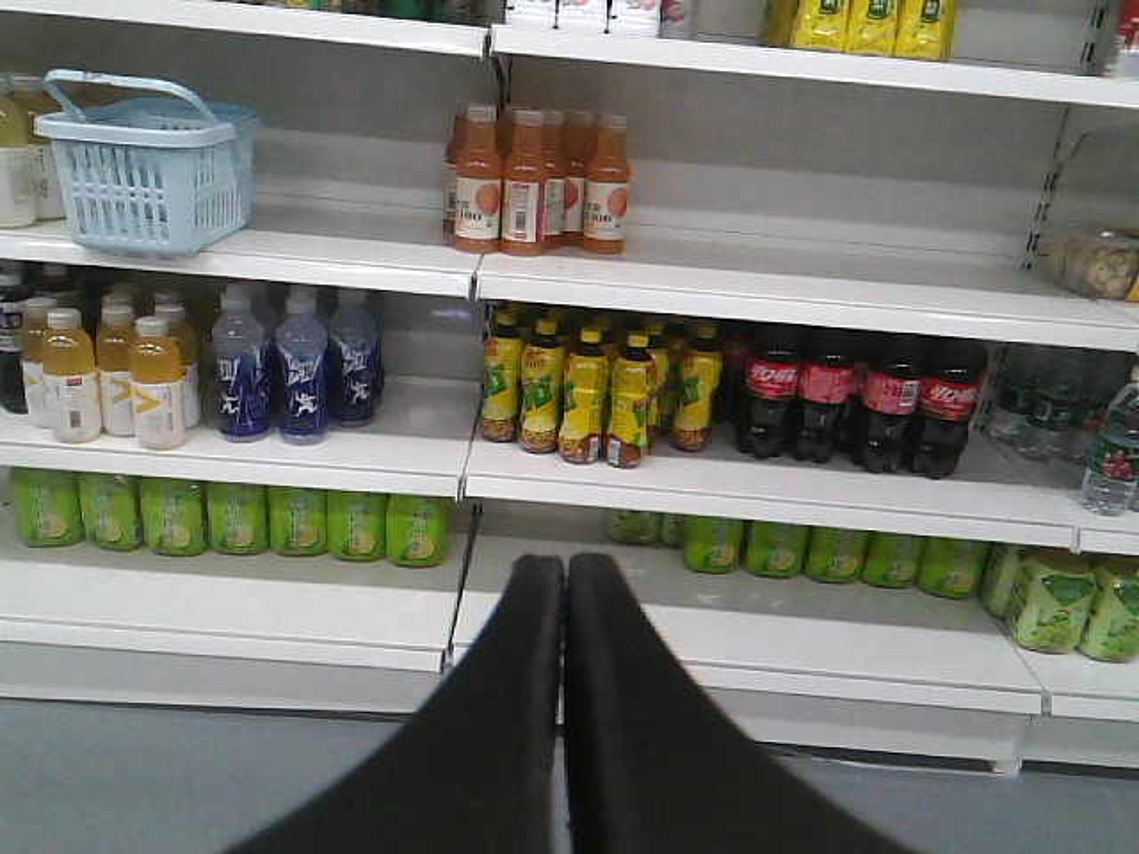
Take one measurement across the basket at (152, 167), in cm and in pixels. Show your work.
Actual size ≈ 24.9 cm
Endpoints: (55, 157), (252, 178)
Size in pixels = √((252 - 55)² + (178 - 157)²) = 198 px
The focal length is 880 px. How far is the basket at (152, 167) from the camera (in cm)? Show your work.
Depth = focal length × actual size / size in pixels = 880 × 24.9 / 198 = 110.7 cm
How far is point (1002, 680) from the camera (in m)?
1.212
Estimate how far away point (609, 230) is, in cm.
114.0
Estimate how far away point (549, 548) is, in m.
1.408
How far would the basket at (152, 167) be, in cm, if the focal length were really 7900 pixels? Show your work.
Depth = focal length × actual size / size in pixels = 7900 × 24.9 / 198 = 993.5 cm
